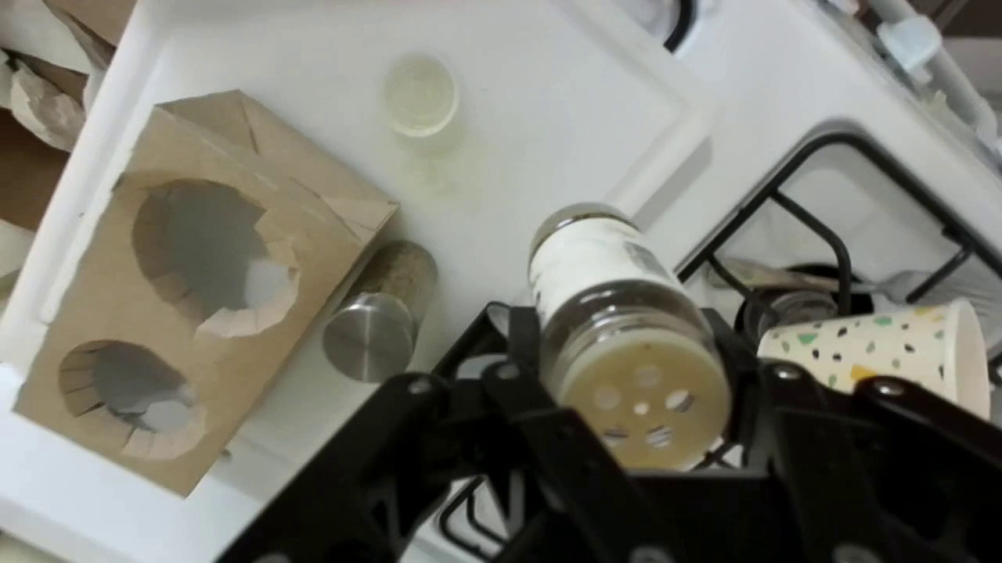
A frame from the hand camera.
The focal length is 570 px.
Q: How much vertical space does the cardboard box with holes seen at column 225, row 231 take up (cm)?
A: 8.0 centimetres
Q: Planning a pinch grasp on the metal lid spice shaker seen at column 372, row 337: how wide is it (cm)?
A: 4.0 centimetres
